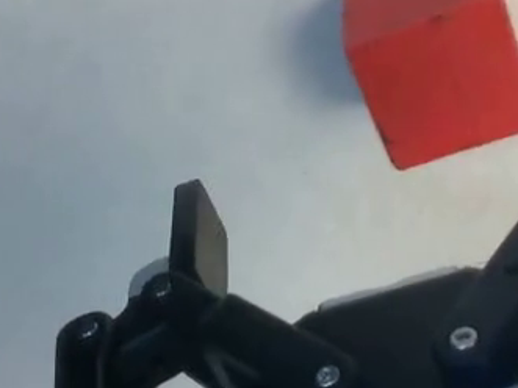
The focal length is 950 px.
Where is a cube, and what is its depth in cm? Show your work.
Location: (437, 49)
Edge pixels: (356, 76), (513, 26)
Size in pixels = √((513 - 356)² + (76 - 26)²) = 165 px
True size ≈ 4.8 cm
Distance = focal length · true size / size in pixels = 950 · 4.8 / 165 = 27.6 cm
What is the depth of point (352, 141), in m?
0.367
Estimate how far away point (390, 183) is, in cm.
37.8
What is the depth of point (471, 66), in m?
0.288
